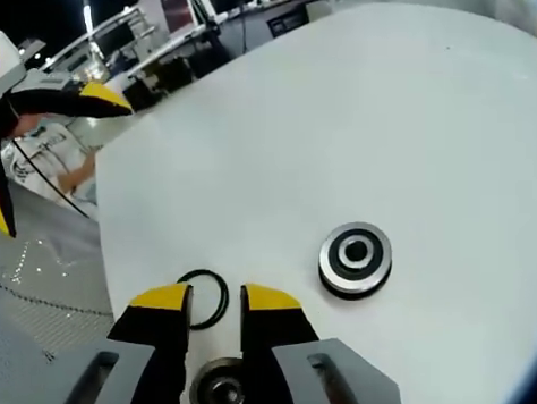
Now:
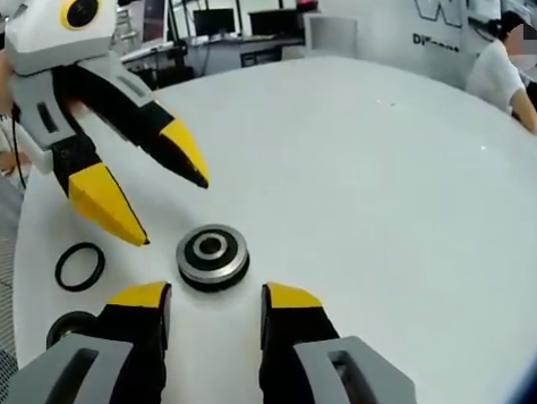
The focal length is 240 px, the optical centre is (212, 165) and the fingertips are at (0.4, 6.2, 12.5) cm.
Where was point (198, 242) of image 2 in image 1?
[343, 247]
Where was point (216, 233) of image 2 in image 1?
[360, 234]
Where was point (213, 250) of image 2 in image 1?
[361, 256]
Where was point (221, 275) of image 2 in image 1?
[368, 283]
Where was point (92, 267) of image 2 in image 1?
[216, 297]
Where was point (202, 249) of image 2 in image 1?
[348, 255]
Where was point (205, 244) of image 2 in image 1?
[351, 249]
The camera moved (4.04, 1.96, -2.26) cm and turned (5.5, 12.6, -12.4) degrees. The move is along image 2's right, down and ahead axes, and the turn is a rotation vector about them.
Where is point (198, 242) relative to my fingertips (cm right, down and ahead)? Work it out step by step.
In image 1: (343, 247)
Lens distortion: too large to triangulate
Estimated depth ≈ 13.6 cm
Right of the camera = (x - centre x) · depth / focal length = (198 - 212) · 13.6 / 240 = -0.8 cm
Down from the camera = (y - centre y) · depth / focal length = (242 - 165) · 13.6 / 240 = 4.4 cm
Offset = (right, down, depth) - fingertips = (-0.8, 4.4, 13.6) - (0.4, 6.2, 12.5) = (-1.2, -1.8, 1.1) cm
Between the fingers? maybe
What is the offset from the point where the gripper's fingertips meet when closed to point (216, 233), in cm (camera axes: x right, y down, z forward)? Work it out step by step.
In image 1: (360, 234)
Lens distortion: too large to triangulate
Estimated depth ≈ 14.2 cm
Right of the camera = (x - centre x) · depth / focal length = (216 - 212) · 14.2 / 240 = 0.2 cm
Down from the camera = (y - centre y) · depth / focal length = (233 - 165) · 14.2 / 240 = 4.0 cm
Offset = (right, down, depth) - fingertips = (0.2, 4.0, 14.2) - (0.4, 6.2, 12.5) = (-0.2, -2.2, 1.7) cm
Between the fingers? no
